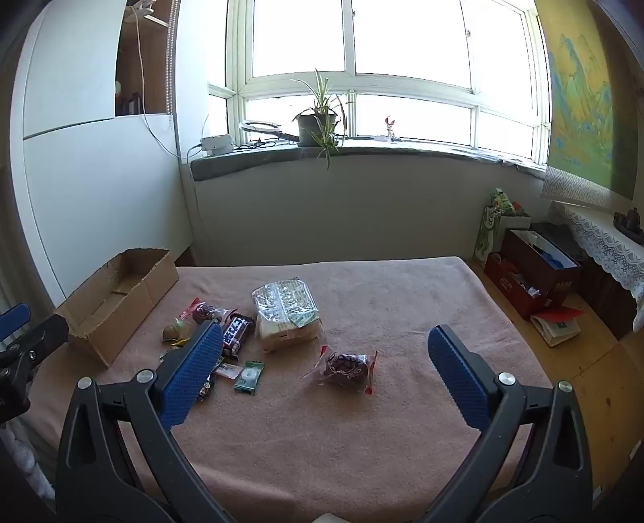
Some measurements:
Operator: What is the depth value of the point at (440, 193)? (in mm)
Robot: Approximately 822 mm.
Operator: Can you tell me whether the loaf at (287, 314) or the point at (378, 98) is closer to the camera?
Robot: The loaf at (287, 314) is nearer.
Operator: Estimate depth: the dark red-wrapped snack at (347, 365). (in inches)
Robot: Somewhere near 9.1 in.
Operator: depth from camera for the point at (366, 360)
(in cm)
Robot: Maybe 23.8 cm.
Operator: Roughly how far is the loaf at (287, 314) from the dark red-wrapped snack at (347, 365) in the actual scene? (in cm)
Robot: 10.1 cm or so.
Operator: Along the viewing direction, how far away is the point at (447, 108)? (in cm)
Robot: Its depth is about 130.9 cm.
